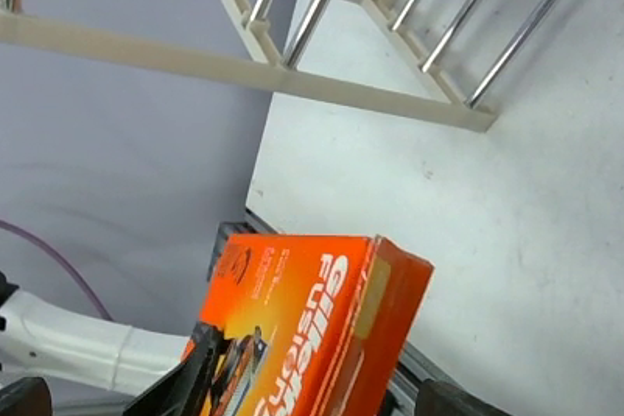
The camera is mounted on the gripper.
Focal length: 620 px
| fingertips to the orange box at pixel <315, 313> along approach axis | 3.3 cm |
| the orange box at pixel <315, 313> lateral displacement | right 2.7 cm |
